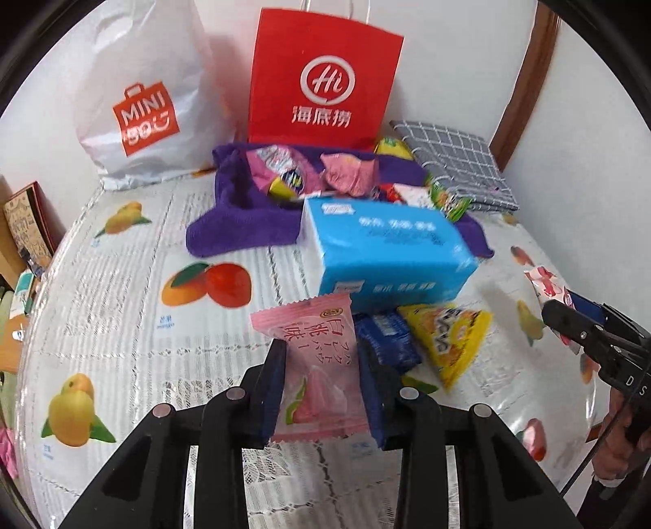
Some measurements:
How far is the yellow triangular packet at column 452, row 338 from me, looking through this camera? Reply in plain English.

Maybe 0.163 m.

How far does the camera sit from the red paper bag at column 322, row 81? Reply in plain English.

It's roughly 0.286 m from the lens.

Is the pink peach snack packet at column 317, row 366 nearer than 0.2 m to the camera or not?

Yep.

